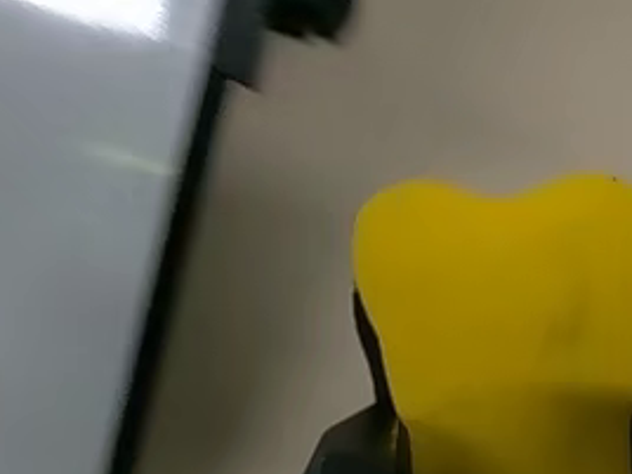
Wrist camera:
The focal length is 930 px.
The spot at 505,293 is at a depth of 92 mm.
The camera is separated from the spot at 409,387 by 90 mm.
The z-distance from the camera to the spot at 215,60 is 161 mm.
From the lens, the spot at 560,255 is about 94 mm away.
The spot at 192,76 sits 163 mm from the camera.
Given the spot at 187,36 and the spot at 444,258, the farther one from the lens is the spot at 187,36.
